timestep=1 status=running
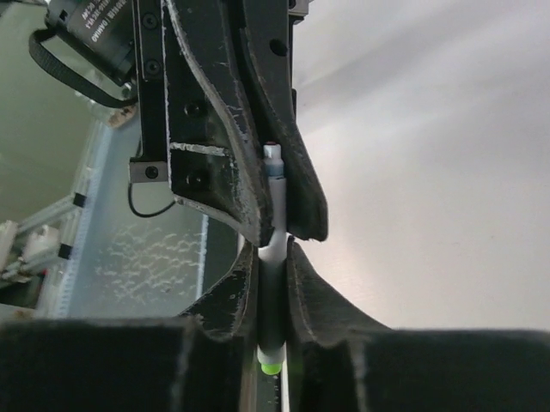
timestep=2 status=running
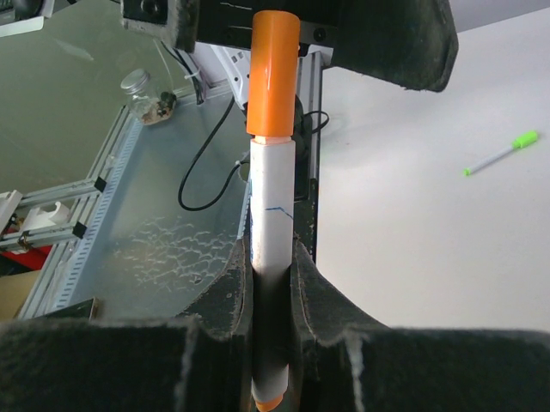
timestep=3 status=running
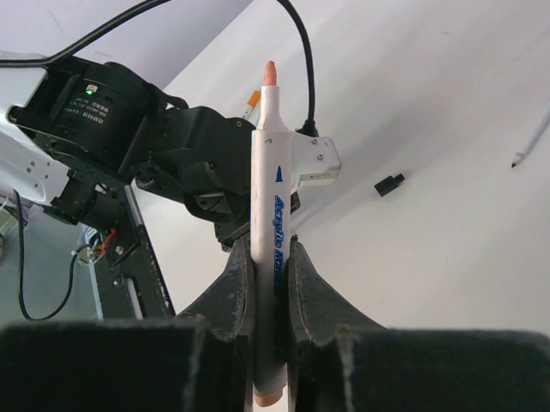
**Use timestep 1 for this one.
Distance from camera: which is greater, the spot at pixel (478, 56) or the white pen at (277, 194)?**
the spot at pixel (478, 56)

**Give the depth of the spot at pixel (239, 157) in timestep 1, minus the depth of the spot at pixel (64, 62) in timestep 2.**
-48.3 inches

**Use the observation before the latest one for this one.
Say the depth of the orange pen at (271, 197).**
roughly 3.9 inches

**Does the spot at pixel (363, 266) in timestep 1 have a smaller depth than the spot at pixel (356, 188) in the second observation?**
yes

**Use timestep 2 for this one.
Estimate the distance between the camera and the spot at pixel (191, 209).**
roughly 27.1 inches

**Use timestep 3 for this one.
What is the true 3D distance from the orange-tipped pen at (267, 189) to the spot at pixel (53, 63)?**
roughly 9.6 inches

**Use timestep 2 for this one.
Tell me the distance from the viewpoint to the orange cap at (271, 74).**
roughly 3.5 inches

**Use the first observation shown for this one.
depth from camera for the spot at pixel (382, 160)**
roughly 16.9 inches

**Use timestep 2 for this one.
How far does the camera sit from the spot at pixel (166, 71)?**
roughly 36.0 inches

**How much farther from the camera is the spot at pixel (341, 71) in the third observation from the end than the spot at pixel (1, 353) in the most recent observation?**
19.5 inches

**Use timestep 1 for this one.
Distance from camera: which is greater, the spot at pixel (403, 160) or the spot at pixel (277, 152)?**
the spot at pixel (403, 160)

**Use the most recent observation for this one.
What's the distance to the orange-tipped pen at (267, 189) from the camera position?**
roughly 4.5 inches

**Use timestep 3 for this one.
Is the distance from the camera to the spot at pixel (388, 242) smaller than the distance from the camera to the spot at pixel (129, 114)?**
no

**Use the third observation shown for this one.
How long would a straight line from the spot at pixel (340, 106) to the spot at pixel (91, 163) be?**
roughly 14.1 inches

